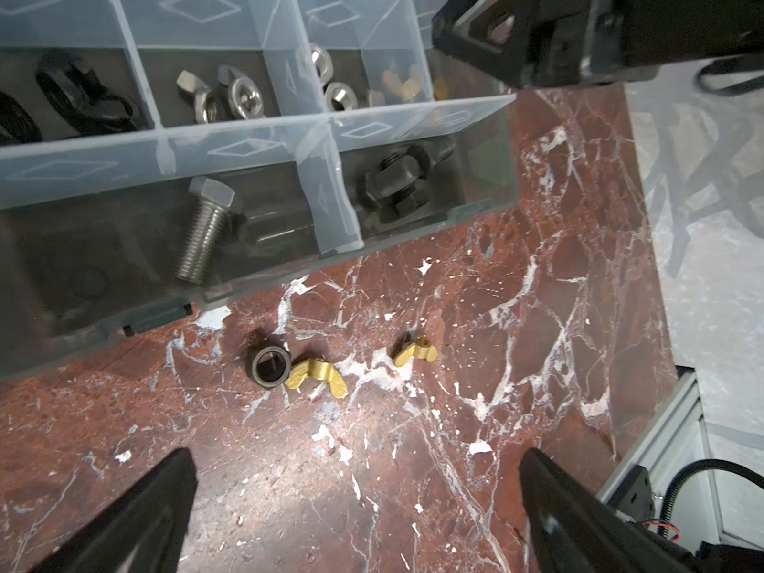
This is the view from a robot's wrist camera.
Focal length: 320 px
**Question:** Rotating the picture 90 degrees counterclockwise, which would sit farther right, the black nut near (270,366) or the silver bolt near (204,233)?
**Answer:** the black nut

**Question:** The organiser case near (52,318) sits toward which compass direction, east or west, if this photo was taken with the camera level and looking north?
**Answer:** west

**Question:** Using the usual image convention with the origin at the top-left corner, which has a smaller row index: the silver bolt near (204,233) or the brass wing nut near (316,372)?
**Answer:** the silver bolt

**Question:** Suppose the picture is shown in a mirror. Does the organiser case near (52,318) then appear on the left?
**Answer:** no

